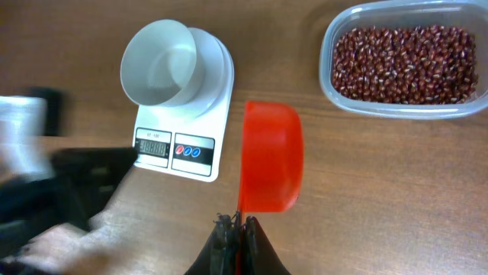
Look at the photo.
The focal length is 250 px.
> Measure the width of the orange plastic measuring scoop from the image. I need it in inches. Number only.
0.9
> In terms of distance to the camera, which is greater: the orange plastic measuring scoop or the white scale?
white scale
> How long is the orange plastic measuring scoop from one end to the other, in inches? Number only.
1.8
